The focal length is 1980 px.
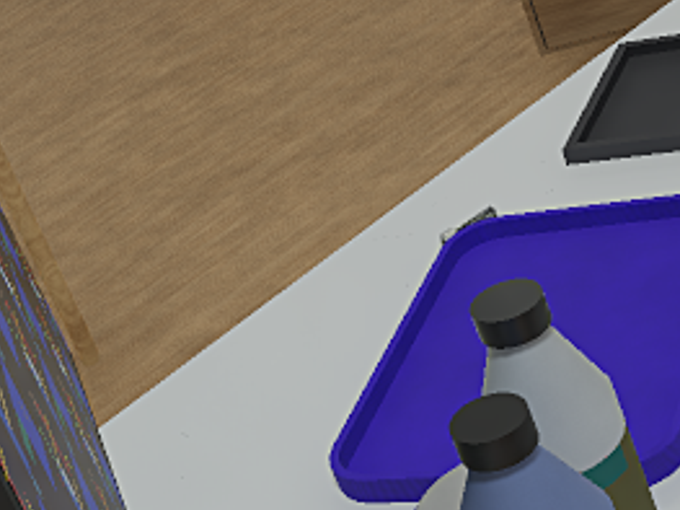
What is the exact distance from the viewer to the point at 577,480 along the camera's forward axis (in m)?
0.739

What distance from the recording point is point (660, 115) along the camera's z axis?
1.263 meters

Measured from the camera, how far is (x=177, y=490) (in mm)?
1088

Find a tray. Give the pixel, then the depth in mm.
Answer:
(603, 293), 1104 mm

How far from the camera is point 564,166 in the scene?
125.4 centimetres

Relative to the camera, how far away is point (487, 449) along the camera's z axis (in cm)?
71.5
